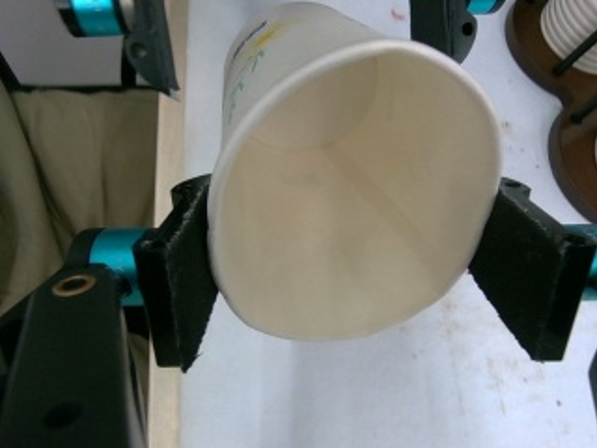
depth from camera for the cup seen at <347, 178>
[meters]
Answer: 0.129 m
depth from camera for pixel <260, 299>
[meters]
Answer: 0.090 m
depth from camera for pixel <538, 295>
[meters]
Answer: 0.074 m
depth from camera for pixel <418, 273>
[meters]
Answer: 0.099 m
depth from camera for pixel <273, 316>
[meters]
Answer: 0.090 m
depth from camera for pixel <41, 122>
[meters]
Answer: 0.330 m
